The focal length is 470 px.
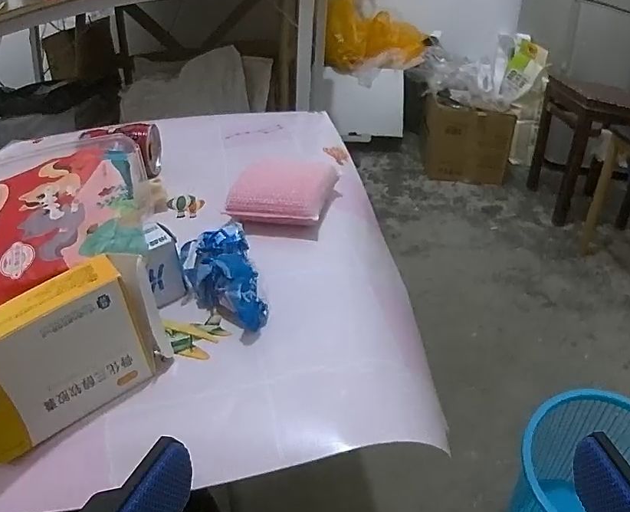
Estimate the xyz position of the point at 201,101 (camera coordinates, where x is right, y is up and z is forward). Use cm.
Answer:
(-38.8, 52.1, 149.8)

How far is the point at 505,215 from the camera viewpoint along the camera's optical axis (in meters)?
1.423

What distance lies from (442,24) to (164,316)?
222.4cm

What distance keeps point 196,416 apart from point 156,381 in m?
0.038

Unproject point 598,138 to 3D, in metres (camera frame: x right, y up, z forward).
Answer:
(0.825, 0.380, 1.196)

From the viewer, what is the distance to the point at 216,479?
0.214 meters

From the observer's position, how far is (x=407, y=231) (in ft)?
4.378

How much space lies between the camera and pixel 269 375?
27.1 cm

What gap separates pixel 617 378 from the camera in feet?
2.751

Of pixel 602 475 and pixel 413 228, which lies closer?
pixel 602 475

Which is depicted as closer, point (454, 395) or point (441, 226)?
point (454, 395)

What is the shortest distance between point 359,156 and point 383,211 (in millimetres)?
443

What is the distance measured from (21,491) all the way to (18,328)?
9.1 cm

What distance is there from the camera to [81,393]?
233 mm

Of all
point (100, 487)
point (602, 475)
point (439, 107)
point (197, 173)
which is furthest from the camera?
point (439, 107)

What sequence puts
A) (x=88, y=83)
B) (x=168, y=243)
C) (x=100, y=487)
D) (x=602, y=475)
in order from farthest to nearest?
(x=88, y=83) → (x=168, y=243) → (x=100, y=487) → (x=602, y=475)

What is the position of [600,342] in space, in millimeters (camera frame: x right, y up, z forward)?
(659, -188, 934)

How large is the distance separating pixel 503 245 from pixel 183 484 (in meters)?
1.304

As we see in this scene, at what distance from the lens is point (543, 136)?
1499mm

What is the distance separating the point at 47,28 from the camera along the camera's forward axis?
1.619 m

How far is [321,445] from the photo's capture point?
229mm

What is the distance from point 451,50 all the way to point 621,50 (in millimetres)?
868

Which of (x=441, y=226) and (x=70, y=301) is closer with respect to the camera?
(x=70, y=301)
